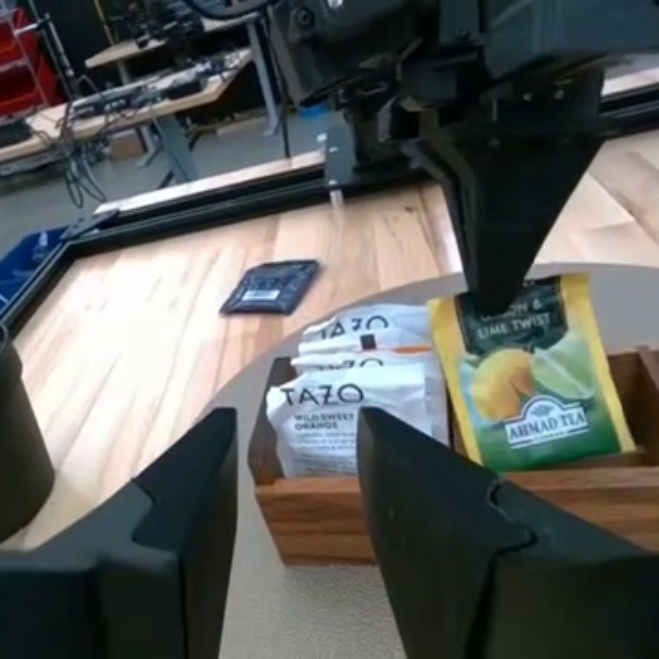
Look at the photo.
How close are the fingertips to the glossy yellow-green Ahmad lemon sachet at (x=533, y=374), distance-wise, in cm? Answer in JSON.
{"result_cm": 16.4}
